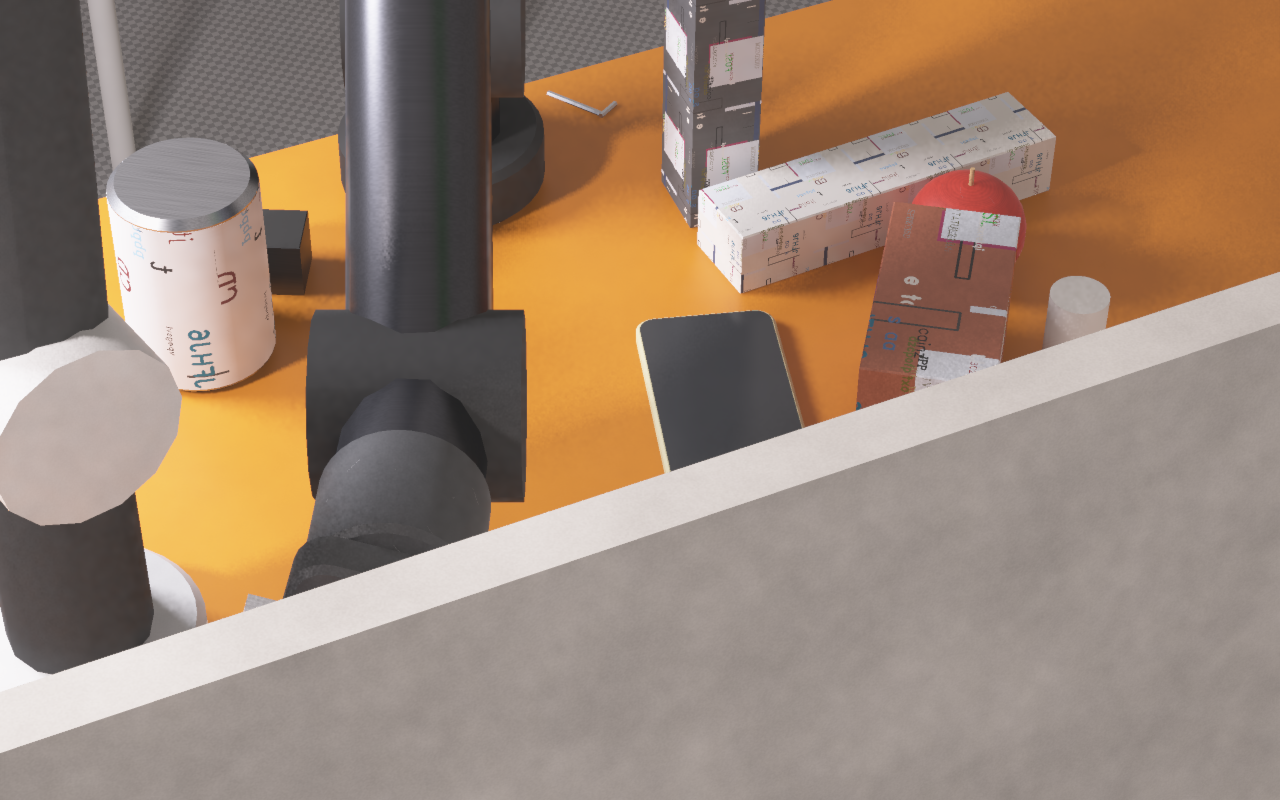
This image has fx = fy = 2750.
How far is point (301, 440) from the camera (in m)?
1.36
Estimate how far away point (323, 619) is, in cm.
72.1
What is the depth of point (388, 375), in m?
1.19
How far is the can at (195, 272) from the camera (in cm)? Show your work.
Physical span: about 12.7 cm
Edge pixels: (175, 139), (213, 390)
Span in pixels = sqrt((213 - 175)^2 + (390 - 139)^2) = 254 px
Distance from the camera = focal length * physical span / span in pixels = 2750 * 12.7 / 254 = 137.5 cm
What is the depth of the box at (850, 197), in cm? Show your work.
Physical span: about 20.2 cm
Edge pixels: (701, 248), (1050, 131)
Span in pixels = sqrt((1050 - 701)^2 + (248 - 131)^2) = 368 px
Distance from the camera = focal length * physical span / span in pixels = 2750 * 20.2 / 368 = 151.0 cm
